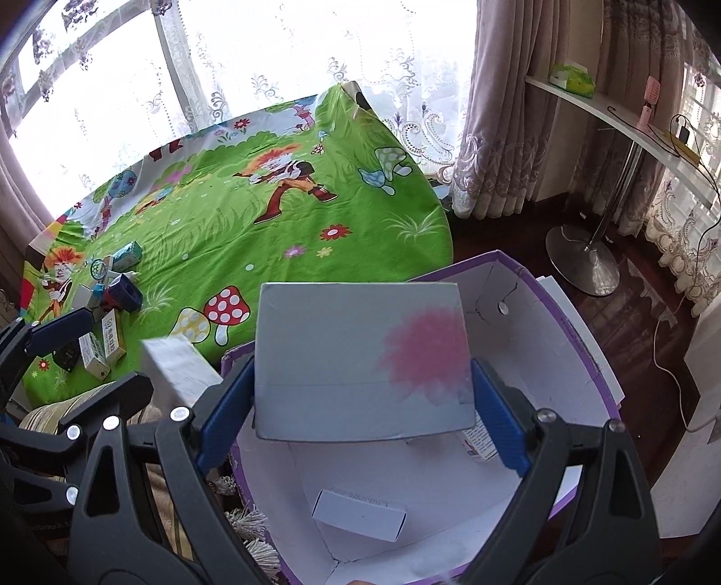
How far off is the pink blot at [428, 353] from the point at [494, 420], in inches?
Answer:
1.5 inches.
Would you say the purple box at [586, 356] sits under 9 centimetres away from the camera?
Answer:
No.
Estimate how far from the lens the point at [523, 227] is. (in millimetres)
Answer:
1147 millimetres.
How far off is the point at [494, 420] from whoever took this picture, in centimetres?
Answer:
8.1 centimetres.
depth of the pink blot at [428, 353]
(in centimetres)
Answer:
10.7 centimetres.
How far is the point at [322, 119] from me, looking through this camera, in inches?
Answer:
19.4 inches.
